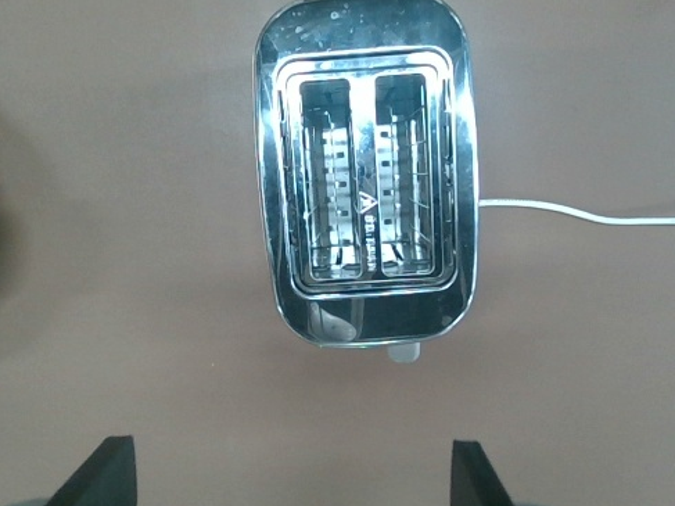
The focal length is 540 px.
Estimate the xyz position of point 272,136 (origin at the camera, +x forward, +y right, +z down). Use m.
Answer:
(0.379, -0.046, -0.082)

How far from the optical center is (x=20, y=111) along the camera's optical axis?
551 mm

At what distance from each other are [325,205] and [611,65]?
34.9 cm

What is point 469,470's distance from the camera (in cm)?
13.0

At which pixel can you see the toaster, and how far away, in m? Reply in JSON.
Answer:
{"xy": [365, 226], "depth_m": 0.403}

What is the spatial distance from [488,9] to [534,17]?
0.152 feet

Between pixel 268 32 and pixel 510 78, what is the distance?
0.284 metres

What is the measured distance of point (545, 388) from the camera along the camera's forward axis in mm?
590

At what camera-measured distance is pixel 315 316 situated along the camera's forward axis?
0.394 m

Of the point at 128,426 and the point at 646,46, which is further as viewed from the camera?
the point at 128,426

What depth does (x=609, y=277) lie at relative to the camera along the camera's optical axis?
571 mm

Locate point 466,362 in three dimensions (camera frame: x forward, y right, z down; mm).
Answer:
(587, 141, 120)

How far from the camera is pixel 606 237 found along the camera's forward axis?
0.565 meters

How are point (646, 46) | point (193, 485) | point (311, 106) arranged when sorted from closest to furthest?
point (311, 106) < point (646, 46) < point (193, 485)

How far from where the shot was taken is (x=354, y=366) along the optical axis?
58.9 cm

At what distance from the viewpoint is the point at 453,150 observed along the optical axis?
37.9 centimetres

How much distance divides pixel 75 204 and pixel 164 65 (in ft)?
0.569

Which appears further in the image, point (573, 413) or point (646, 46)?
point (573, 413)
